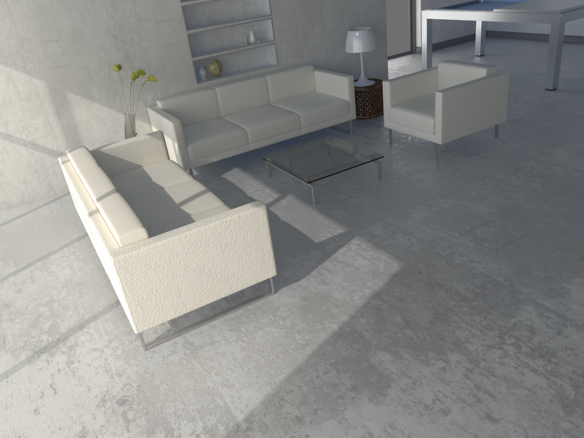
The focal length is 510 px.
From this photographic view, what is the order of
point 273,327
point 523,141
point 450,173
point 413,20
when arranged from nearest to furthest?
point 273,327 < point 450,173 < point 523,141 < point 413,20

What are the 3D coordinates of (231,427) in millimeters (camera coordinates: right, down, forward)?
(-253, 869, 2109)

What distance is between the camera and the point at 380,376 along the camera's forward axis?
226 cm

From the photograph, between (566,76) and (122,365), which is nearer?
(122,365)

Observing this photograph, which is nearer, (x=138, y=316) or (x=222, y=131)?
(x=138, y=316)

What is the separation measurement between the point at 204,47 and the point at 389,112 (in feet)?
6.66

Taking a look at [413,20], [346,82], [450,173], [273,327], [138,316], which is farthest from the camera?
[413,20]

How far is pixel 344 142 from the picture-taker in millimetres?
4473

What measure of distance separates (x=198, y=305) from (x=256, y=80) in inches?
123

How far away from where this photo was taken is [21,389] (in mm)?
2462

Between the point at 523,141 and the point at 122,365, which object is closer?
the point at 122,365

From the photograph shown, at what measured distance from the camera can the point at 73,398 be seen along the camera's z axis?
7.76ft

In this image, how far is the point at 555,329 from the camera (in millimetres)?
2379

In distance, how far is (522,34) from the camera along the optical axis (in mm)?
8439

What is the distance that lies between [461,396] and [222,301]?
1388 millimetres

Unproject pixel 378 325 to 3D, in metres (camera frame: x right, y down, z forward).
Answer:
(0.44, 0.54, 2.56)

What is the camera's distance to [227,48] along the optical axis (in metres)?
5.23

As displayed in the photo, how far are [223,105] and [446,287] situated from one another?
3126mm

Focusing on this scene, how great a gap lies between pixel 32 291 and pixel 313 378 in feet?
6.69

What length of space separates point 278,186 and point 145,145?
1.12m

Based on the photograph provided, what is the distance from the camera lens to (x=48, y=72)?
4388 millimetres

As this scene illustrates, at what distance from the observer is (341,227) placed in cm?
350

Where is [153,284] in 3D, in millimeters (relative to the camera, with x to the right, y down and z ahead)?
(-669, 317, 2437)
